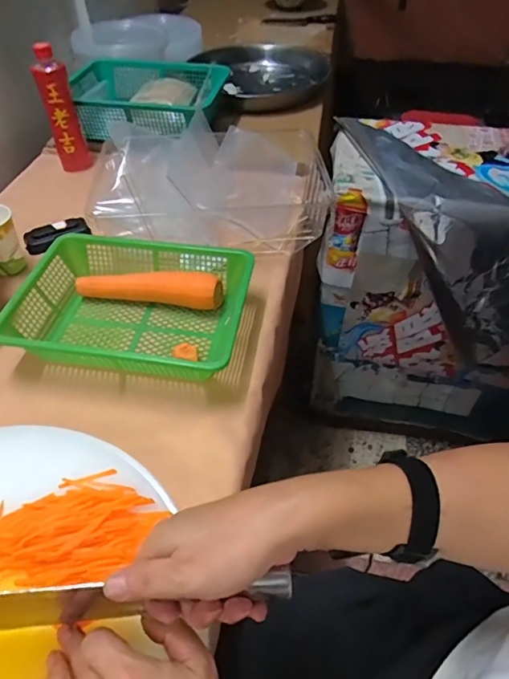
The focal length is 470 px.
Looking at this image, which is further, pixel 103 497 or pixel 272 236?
pixel 272 236

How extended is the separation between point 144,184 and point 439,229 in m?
0.52

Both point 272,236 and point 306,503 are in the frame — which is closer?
point 306,503

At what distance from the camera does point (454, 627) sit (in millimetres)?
462

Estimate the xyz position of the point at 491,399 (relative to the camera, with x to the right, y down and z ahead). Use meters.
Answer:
(0.597, 0.150, 1.184)

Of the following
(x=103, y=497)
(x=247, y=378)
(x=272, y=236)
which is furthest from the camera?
(x=272, y=236)

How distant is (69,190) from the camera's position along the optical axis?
3.104ft

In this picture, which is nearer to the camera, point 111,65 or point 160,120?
point 160,120

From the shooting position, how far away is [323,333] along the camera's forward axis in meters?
1.12

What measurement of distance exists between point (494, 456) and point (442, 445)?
109.7 cm

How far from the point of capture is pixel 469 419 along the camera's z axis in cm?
124.9

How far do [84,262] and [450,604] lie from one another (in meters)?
0.65

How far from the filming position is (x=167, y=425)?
0.57 metres

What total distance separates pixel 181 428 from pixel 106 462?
0.355ft

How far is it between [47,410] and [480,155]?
91.6cm

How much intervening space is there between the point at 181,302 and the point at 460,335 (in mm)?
566

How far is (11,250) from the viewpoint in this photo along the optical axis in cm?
72.7

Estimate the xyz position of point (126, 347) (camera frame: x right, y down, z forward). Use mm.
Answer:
(-178, 11, 655)

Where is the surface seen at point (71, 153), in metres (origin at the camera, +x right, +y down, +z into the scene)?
(-0.367, -0.373, 0.945)

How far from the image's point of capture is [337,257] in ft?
3.06

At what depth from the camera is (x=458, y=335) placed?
0.93 m

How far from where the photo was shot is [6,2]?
92.6 cm

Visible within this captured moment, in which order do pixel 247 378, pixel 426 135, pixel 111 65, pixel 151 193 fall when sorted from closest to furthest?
pixel 247 378
pixel 151 193
pixel 426 135
pixel 111 65
